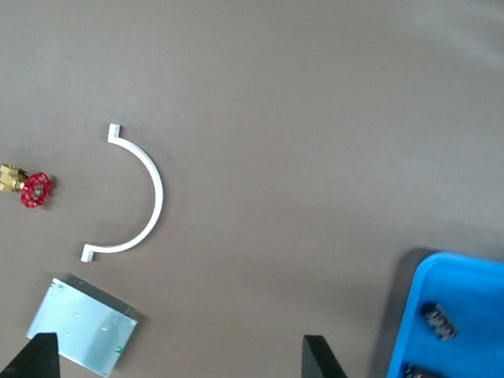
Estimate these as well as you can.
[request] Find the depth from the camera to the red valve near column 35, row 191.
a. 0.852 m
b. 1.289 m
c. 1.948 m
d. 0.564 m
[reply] d. 0.564 m
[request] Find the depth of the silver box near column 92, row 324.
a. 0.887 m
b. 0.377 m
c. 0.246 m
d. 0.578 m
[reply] d. 0.578 m
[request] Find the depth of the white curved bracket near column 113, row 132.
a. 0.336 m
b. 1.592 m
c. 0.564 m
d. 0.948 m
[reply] c. 0.564 m
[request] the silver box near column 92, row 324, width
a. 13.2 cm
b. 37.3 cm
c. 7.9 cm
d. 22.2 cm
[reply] a. 13.2 cm
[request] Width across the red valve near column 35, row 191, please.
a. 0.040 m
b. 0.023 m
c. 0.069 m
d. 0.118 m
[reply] a. 0.040 m
